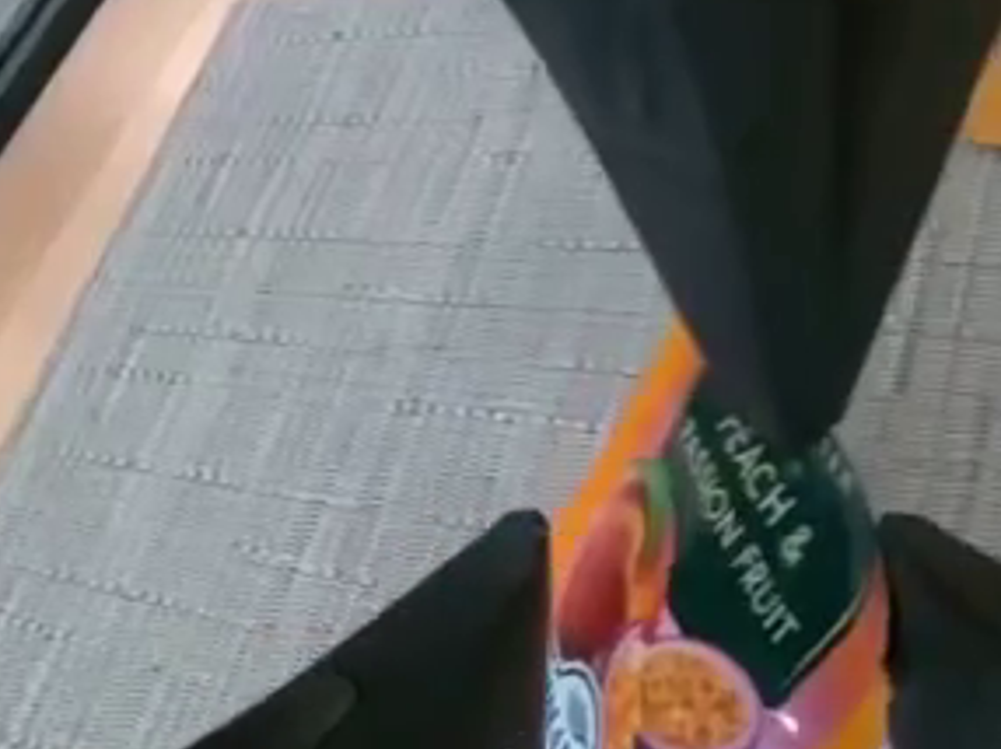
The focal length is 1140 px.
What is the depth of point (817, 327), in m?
0.113
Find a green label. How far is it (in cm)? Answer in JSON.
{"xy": [778, 530], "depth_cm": 11.9}
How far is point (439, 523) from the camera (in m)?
0.194
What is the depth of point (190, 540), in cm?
21.3
